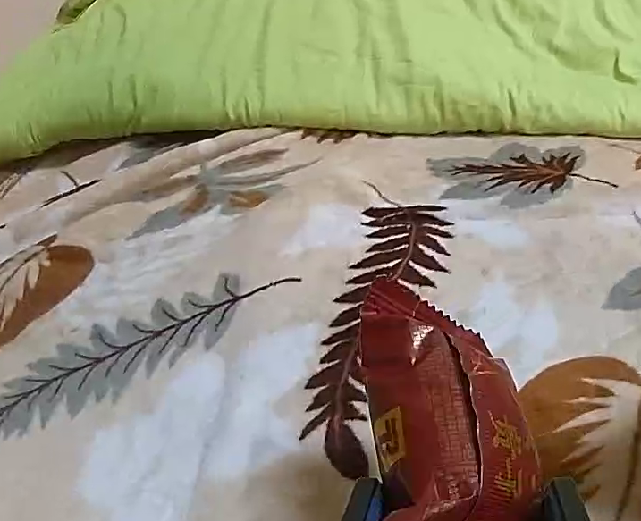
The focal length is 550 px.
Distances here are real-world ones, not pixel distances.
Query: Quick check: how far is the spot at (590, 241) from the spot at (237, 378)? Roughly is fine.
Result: Approx. 9 in
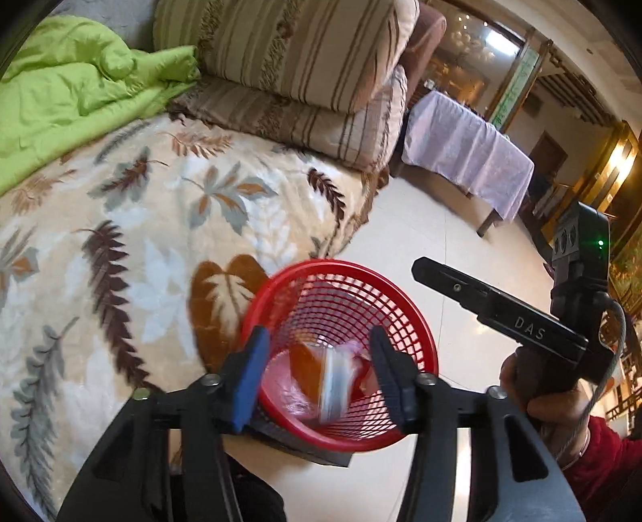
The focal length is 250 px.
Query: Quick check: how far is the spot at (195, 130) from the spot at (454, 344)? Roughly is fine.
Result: Approx. 45 in
